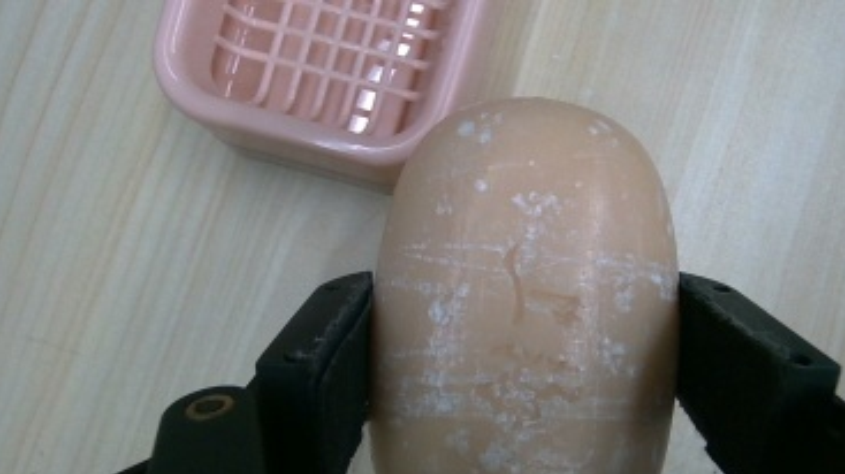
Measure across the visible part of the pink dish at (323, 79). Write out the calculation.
Actual span ≈ 7.7 cm
Opposite edges: (166, 92), (454, 92)
Span in the image = 454 - 166 = 288 px
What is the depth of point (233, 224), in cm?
16.5
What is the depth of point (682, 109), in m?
0.166
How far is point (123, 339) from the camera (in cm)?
16.4
